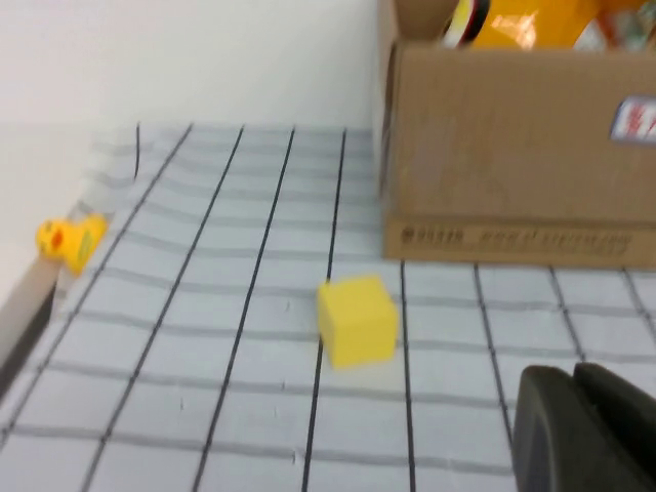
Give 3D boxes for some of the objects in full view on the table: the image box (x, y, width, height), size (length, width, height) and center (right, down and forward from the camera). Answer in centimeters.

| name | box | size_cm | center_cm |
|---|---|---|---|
| yellow cube | [318, 276, 81, 93] | [3.8, 3.4, 3.6] | [1.5, 4.5, 34.8] |

